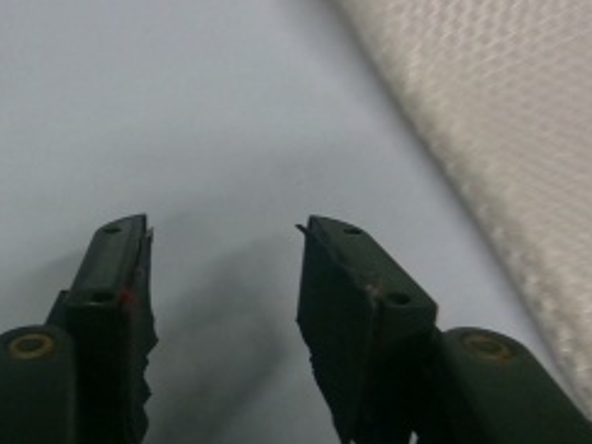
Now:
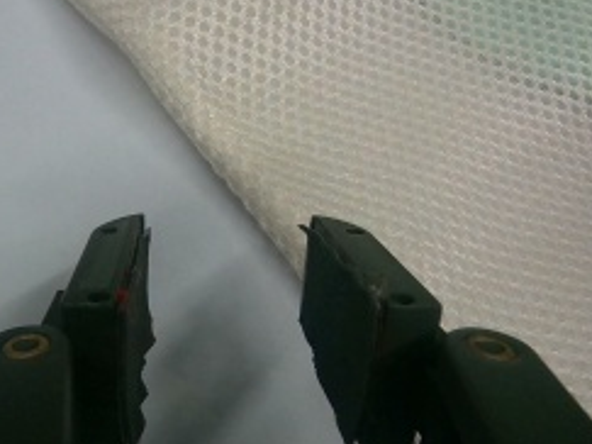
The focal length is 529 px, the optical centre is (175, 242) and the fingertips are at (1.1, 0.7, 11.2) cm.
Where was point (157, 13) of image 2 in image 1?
out of view
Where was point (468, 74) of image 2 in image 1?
out of view
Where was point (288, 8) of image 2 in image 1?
out of view
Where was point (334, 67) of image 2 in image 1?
[569, 37]
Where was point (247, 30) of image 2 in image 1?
out of view
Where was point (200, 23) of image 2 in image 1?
out of view
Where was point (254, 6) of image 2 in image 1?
out of view
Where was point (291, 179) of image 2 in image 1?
[505, 149]
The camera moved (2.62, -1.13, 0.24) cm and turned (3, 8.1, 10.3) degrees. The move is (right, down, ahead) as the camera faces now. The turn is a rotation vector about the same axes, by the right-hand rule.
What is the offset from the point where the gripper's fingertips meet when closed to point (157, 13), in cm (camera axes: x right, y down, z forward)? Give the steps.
In image 1: out of view, so can't triangulate
Depth by eye ≈ 14.6 cm
Right of the camera = (x - centre x) · depth / focal length = (157 - 175) · 14.6 / 529 = -0.5 cm
Down from the camera = (y - centre y) · depth / focal length = (13 - 242) · 14.6 / 529 = -6.3 cm
Offset = (right, down, depth) - fingertips = (-0.5, -6.3, 14.6) - (1.1, 0.7, 11.2) = (-1.6, -7.0, 3.4) cm
Between the fingers? no
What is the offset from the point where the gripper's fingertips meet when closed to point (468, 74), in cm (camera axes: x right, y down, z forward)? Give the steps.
In image 1: out of view, so can't triangulate
Depth by eye ≈ 15.1 cm
Right of the camera ≈ 8.5 cm
Down from the camera ≈ -4.9 cm
Offset = (right, down, depth) - fingertips = (8.5, -4.9, 15.1) - (1.1, 0.7, 11.2) = (7.4, -5.6, 3.9) cm
Between the fingers? no
